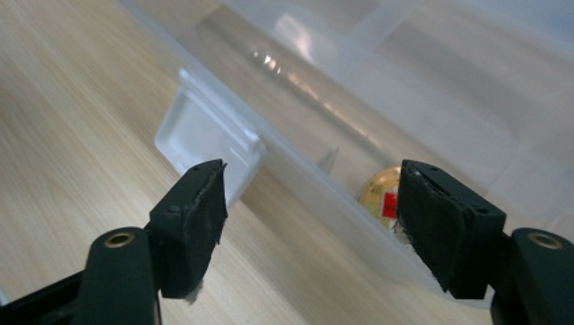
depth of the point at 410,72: 27.5 centimetres.
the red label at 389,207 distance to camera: 20.4 centimetres.
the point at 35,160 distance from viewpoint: 25.5 centimetres.
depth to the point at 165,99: 27.2 centimetres.
